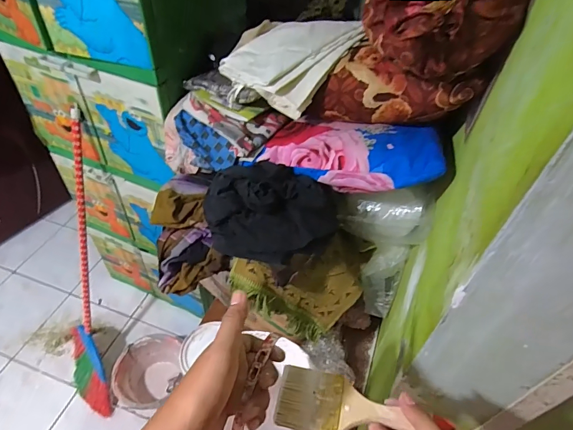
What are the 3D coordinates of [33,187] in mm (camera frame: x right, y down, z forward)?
(-1237, -134, 1885)

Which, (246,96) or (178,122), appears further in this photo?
(178,122)

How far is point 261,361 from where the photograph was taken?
39.5 cm

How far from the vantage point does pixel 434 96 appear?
681 mm

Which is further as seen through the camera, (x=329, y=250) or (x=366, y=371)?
(x=366, y=371)

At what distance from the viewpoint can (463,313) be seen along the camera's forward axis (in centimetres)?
45.0

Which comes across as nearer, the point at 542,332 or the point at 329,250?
the point at 542,332

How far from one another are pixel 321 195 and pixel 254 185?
5.21 inches

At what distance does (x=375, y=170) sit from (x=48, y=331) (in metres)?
1.520

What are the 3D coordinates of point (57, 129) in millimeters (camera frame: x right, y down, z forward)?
(-686, -257, 1152)

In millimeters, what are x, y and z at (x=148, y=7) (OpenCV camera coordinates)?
(-272, -409, 761)

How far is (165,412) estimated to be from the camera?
0.304 m

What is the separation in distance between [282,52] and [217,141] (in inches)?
8.74

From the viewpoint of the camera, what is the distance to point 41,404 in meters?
1.377

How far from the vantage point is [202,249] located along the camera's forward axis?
33.50 inches

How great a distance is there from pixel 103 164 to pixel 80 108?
0.609 ft

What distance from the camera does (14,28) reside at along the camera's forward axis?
91.8cm

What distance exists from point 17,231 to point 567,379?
2.189 metres

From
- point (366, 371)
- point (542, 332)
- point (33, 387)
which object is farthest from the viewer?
point (33, 387)

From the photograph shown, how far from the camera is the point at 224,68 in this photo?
777 millimetres

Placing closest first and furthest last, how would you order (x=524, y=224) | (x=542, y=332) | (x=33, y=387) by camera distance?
(x=524, y=224)
(x=542, y=332)
(x=33, y=387)

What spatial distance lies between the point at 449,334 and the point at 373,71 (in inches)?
18.81

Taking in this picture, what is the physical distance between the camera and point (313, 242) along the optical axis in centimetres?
76.8
